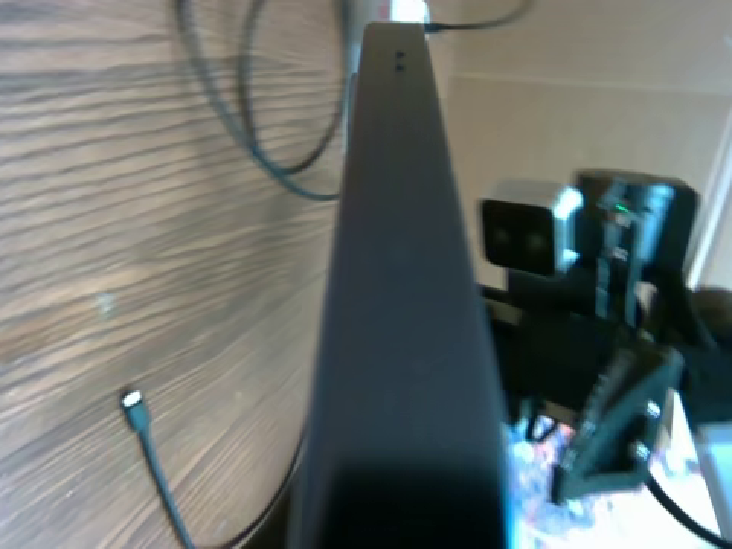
Checking: how far is pixel 269,360 from pixel 63,299 in cm? Number only.
22.9
Depth estimate for pixel 107,324, please. I need it in cm. Number only.
26.2
How far apart are pixel 499,90 and pixel 581,122 in real space, point to point in cm? Number only.
14.5
How far is pixel 206,142 from me, looking through this camera in cm? Number only.
30.7
I'd like the distance from the camera to pixel 499,90. I need it in cm. Number only.
84.6
How far does pixel 107,324 sit from pixel 206,142 in cm? Number only.
12.5
